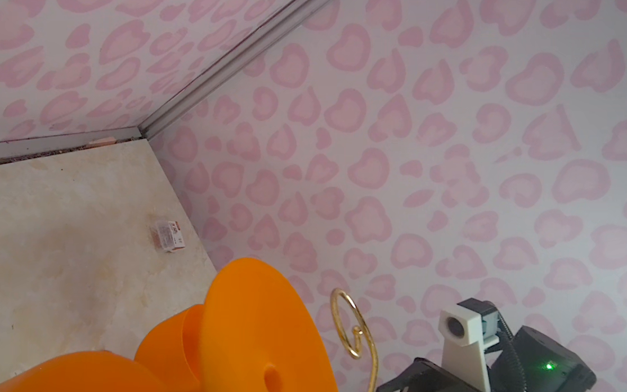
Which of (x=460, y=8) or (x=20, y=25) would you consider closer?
(x=20, y=25)

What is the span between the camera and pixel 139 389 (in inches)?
5.44

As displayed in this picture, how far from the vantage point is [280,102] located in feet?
2.464

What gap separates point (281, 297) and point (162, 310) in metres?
0.497

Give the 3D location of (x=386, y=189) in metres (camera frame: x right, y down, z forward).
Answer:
(0.125, -0.008, 0.767)

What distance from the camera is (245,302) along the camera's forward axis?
0.115 meters

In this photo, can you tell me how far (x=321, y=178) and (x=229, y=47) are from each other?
11.28 inches

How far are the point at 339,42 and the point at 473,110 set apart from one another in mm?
245

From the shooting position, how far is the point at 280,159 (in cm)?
77.4

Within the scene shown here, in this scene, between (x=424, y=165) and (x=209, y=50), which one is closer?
(x=209, y=50)

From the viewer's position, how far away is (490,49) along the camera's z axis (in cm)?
70.7

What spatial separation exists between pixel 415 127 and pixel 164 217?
0.474 meters

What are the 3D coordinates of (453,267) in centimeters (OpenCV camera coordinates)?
(24.6, 12.8, 78.5)

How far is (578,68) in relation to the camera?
2.314ft

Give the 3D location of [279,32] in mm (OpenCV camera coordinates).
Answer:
(-69, -269, 705)

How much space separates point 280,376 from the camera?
117mm

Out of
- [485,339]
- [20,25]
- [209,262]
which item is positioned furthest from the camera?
[209,262]

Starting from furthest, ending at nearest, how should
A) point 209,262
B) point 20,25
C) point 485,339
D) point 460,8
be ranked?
point 209,262, point 460,8, point 485,339, point 20,25

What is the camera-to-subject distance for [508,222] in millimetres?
760

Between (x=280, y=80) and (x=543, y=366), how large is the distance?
1.827ft

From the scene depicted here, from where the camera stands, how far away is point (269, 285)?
13.3 cm

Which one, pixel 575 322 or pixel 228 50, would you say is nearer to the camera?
pixel 228 50
